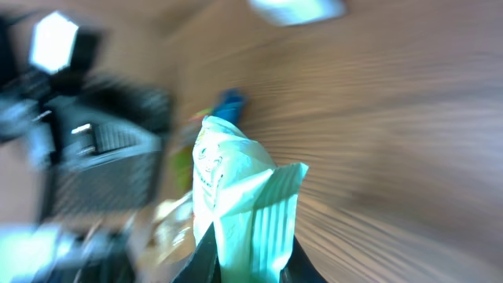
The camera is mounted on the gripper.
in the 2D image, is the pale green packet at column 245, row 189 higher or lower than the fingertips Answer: In the 2D image, the pale green packet at column 245, row 189 appears higher than the fingertips.
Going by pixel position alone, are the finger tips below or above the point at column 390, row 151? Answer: The finger tips appear below the point at column 390, row 151 in the picture.
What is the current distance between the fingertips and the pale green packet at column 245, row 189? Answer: That's about 2.9 centimetres.
